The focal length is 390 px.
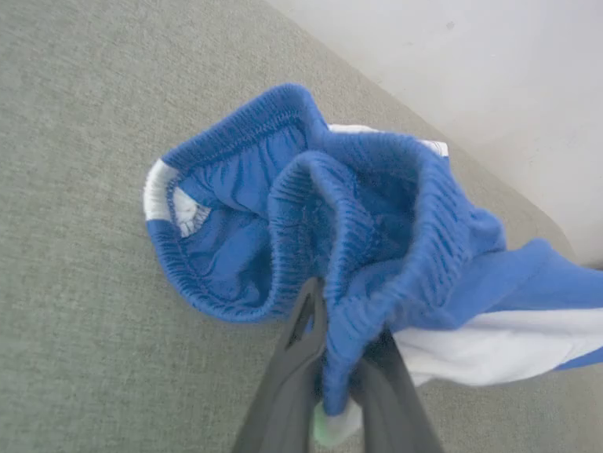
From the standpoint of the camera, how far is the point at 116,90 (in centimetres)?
18.9

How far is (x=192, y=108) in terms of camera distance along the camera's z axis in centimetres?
21.0

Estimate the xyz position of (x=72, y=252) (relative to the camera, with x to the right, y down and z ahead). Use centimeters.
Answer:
(-8.3, 1.0, 15.1)

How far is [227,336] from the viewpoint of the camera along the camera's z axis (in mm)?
172

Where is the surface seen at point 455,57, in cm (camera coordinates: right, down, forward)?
(19.4, -21.3, 46.7)

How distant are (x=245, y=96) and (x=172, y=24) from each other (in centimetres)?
5.6

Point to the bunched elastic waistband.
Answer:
(353, 196)

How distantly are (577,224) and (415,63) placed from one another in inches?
23.72

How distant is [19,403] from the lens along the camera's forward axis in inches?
5.01

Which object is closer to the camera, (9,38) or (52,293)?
(52,293)

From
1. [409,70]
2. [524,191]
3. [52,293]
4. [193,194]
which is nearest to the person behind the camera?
[52,293]

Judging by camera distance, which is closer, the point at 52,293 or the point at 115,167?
the point at 52,293

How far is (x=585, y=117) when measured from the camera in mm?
526

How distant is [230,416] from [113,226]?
9.0 cm

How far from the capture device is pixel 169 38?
0.223 meters

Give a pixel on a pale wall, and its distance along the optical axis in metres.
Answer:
(557, 78), 0.474 metres

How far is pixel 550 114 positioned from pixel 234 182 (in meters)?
0.560

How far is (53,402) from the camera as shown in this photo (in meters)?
0.132

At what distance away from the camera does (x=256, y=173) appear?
0.153 metres
